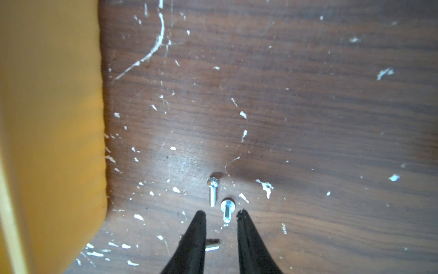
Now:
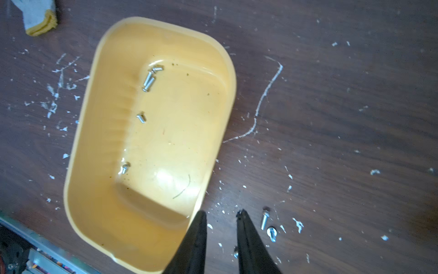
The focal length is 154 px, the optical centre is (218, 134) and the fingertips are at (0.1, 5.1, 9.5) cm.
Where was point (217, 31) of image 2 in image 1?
out of view
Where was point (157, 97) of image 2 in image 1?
out of view
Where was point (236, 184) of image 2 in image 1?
[160, 148]
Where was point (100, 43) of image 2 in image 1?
out of view
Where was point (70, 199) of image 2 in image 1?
out of view
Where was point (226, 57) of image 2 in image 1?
out of view
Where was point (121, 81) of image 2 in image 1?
out of view
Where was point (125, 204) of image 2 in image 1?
out of view
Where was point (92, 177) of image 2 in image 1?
out of view
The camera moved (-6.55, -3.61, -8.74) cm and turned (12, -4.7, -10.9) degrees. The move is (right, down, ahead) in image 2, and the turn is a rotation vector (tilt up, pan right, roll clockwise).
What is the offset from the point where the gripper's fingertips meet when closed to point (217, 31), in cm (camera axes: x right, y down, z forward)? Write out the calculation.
In image 1: out of view, so can't triangulate
Depth ≈ 21.1 cm
Right of the camera ≈ -0.1 cm
Down from the camera ≈ -13.2 cm
Offset = (right, down, depth) - fingertips = (-0.1, -13.2, 21.1) - (0.1, 5.1, 9.5) = (-0.2, -18.3, 11.6) cm
Is that point where the fingertips would close? no
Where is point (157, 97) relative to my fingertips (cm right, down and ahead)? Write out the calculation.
In image 1: out of view, so can't triangulate
Depth ≈ 22.9 cm
Right of the camera ≈ -9.0 cm
Down from the camera ≈ -5.2 cm
Offset = (right, down, depth) - fingertips = (-9.0, -5.2, 22.9) - (0.1, 5.1, 9.5) = (-9.1, -10.3, 13.4) cm
Is that point where the fingertips would close? no
